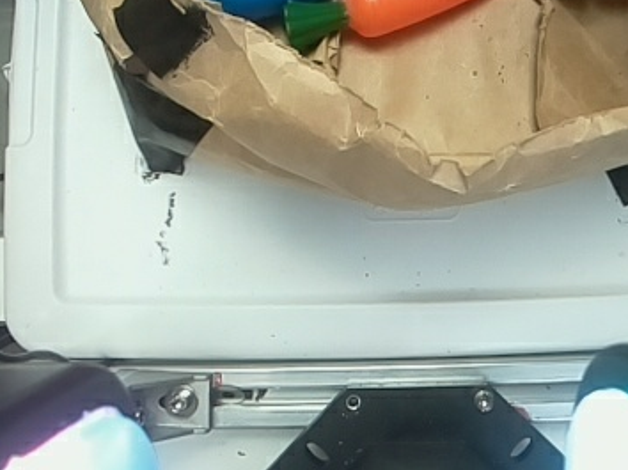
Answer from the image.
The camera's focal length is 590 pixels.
- Please compare pixel <157, 22> and pixel <469, 414> and say which is nearer to the camera.
- Pixel <157, 22>.
- depth from camera for pixel <164, 11>
- 168 mm.
- How far does pixel <38, 265> sit from pixel <164, 11>?
- 184 mm.
- Which is farther out, pixel <618, 307> or pixel <208, 27>?
- Pixel <618, 307>.
- So is pixel <460, 227> further from the camera than 100 mm, would you say?
- Yes.
